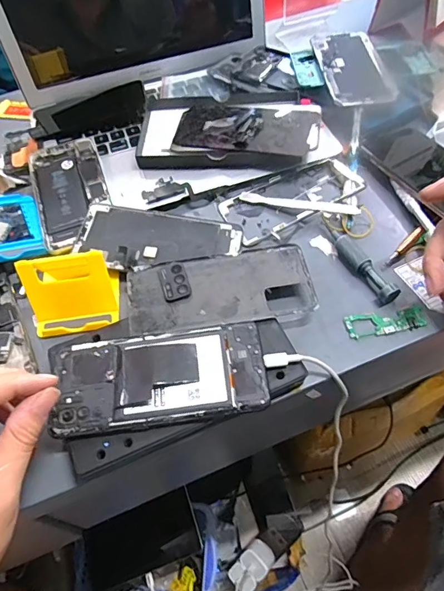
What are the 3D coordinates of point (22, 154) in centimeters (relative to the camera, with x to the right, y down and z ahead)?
(-23.3, -16.5, 50.2)

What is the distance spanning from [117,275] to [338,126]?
29.8 centimetres

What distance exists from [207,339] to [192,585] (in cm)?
55.4

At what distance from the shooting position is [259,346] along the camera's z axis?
0.328 meters

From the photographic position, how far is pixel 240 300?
14.17 inches

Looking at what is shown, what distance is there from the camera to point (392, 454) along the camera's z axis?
0.983 m

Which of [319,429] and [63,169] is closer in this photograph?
[63,169]

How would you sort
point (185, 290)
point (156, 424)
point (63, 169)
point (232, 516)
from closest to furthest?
point (156, 424) < point (185, 290) < point (63, 169) < point (232, 516)

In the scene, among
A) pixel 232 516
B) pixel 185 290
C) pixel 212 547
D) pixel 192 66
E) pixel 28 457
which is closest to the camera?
pixel 28 457

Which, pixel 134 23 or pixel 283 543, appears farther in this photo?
pixel 134 23

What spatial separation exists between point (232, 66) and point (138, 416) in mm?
456

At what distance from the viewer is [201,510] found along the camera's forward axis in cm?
66.9

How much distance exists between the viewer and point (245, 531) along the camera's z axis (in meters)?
0.737

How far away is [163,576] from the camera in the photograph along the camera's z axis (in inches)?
27.94

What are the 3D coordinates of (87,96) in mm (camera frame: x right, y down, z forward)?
(-173, -257, 554)

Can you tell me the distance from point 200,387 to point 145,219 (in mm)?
187

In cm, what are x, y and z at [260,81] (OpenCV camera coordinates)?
(4.7, -26.4, 53.0)

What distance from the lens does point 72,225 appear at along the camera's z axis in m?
0.425

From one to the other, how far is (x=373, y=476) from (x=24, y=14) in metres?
1.336

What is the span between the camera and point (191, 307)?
360 mm

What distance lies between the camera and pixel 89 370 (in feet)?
1.067

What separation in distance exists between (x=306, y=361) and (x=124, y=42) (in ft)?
3.703

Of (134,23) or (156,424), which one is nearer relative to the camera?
(156,424)
